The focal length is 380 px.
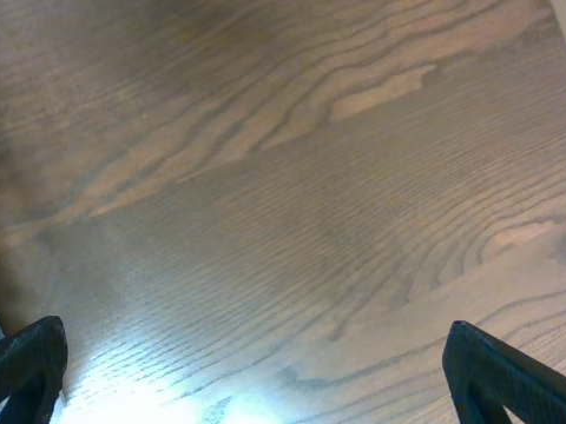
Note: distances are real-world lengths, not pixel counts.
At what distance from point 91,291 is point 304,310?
0.581 feet

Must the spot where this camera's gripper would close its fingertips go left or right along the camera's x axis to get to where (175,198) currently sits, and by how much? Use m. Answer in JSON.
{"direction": "left", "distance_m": 0.082}

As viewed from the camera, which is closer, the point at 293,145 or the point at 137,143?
the point at 137,143

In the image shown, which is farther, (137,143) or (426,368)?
(426,368)

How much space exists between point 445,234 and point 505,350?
316 mm

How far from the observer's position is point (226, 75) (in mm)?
322

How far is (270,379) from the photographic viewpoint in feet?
1.074

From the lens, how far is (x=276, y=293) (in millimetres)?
330

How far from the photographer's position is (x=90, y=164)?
291 mm

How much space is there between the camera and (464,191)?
382 millimetres

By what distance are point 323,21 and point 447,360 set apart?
32.4 cm

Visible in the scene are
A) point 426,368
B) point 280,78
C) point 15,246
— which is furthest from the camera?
point 426,368

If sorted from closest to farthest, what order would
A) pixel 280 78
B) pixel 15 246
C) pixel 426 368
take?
pixel 15 246 < pixel 280 78 < pixel 426 368

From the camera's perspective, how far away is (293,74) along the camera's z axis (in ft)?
1.108

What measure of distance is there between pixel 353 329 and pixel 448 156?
188 mm

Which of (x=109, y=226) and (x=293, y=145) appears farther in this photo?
(x=293, y=145)

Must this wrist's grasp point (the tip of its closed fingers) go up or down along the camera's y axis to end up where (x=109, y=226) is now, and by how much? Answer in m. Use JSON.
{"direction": "up", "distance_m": 0.023}

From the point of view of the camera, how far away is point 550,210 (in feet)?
1.343

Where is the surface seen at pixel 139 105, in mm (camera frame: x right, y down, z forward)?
(-117, -87, 302)

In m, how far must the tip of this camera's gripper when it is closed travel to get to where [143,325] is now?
0.238

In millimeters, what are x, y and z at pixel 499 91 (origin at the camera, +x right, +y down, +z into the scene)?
(215, -121, 395)

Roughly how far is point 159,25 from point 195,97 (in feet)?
0.215

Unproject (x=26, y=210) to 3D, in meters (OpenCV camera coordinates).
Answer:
(-0.197, -0.001, 0.278)

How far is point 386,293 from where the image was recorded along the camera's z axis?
14.10 inches

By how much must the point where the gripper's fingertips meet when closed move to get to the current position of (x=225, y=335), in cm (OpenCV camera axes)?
(-4.1, 6.9, 22.3)

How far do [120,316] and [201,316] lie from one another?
0.209 feet

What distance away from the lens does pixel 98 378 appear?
0.952 feet
